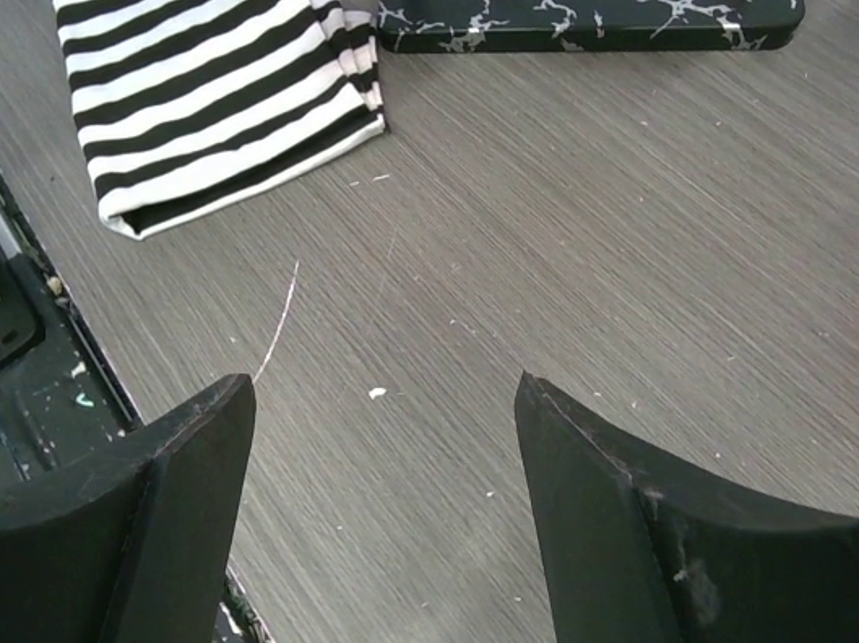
Operator: how much further forward from the fingertips to the striped cloth @ 218,83
A rough figure will do. Spell it out.
Robot: thirty-two centimetres
Operator: right of the claw: the striped cloth @ 218,83?
Robot: no
